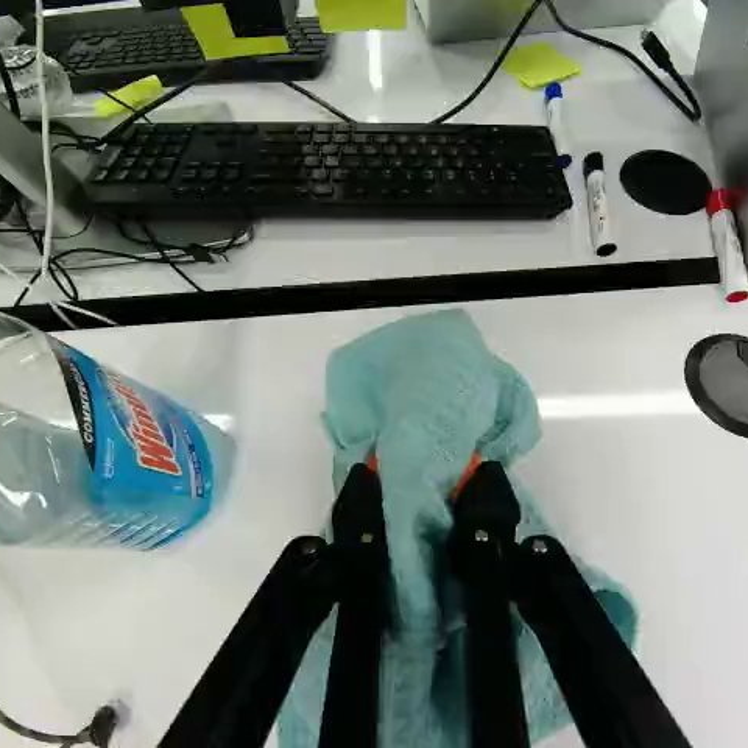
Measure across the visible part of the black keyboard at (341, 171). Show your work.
Actual span ≈ 42.1 cm
Opposite edges: (94, 171), (561, 171)
Span in the image = 561 − 94 = 467 px
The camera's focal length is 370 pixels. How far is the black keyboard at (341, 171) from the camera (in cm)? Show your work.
Distance from the camera = focal length × actual span ÷ span in the image = 370 × 42.1 ÷ 467 = 33.4 cm
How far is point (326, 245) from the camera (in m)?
0.342
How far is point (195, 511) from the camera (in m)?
0.241
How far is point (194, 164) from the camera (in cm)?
33.6
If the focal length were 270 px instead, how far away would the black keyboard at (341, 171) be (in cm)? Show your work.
Distance from the camera = focal length × actual span ÷ span in the image = 270 × 42.1 ÷ 467 = 24.3 cm
